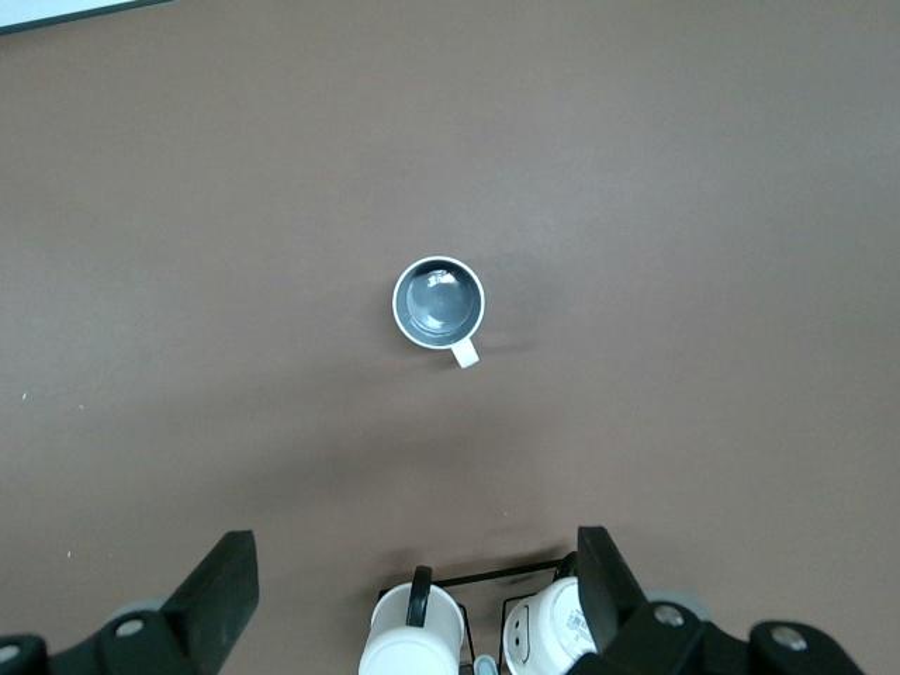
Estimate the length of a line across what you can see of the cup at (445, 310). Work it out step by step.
Actual size: about 8.8 cm
Endpoints: (392, 305), (483, 315)
Size in the image = sqrt((483 - 392)^2 + (315 - 305)^2) = 92 px
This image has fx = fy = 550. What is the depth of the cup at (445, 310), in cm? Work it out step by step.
Depth = focal length * actual size / size in the image = 550 * 8.8 / 92 = 52.6 cm
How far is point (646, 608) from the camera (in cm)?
10.9
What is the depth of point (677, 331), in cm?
57.2
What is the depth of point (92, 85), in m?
0.552
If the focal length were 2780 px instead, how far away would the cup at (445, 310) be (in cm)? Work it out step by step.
Depth = focal length * actual size / size in the image = 2780 * 8.8 / 92 = 265.9 cm
